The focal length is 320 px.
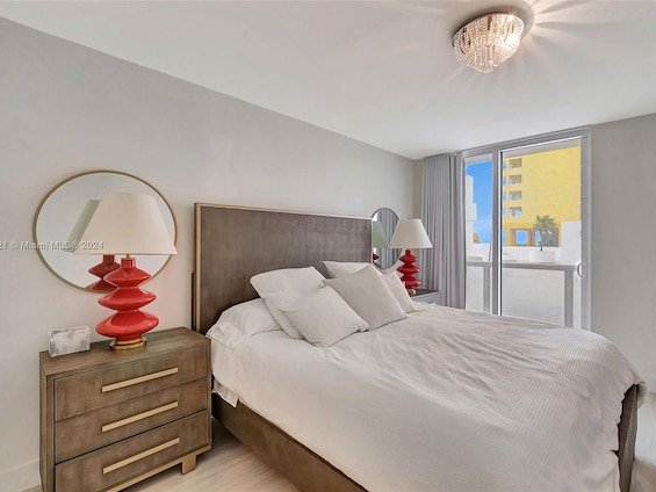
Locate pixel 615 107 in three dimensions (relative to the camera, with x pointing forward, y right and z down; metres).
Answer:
(2.64, 2.35, -1.13)

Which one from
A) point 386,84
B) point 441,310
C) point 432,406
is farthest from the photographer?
point 441,310

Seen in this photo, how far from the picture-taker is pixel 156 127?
210cm

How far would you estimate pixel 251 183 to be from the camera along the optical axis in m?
2.59

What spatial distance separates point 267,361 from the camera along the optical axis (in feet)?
5.43

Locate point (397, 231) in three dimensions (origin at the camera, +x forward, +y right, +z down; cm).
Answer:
(354, 76, -16)

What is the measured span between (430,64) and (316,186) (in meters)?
1.43

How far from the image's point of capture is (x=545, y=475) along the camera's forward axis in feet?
2.89

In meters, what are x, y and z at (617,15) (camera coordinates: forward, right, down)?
(1.58, 1.41, -1.12)

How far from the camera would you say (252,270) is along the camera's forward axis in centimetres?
250

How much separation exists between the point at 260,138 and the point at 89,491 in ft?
7.81

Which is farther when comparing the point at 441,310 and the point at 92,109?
the point at 441,310

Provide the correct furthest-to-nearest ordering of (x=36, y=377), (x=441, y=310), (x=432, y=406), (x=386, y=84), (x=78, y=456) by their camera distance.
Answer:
(x=441, y=310), (x=386, y=84), (x=36, y=377), (x=78, y=456), (x=432, y=406)

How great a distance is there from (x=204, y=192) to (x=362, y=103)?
1405 mm

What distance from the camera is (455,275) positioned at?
12.8ft

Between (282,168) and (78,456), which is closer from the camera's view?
(78,456)

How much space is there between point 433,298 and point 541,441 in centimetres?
268

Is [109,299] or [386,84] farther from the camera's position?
[386,84]

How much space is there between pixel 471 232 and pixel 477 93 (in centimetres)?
194

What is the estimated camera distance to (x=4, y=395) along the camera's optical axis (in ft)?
5.27

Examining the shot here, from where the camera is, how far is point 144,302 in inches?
67.1

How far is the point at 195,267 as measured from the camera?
7.26ft

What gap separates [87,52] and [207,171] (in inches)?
35.7
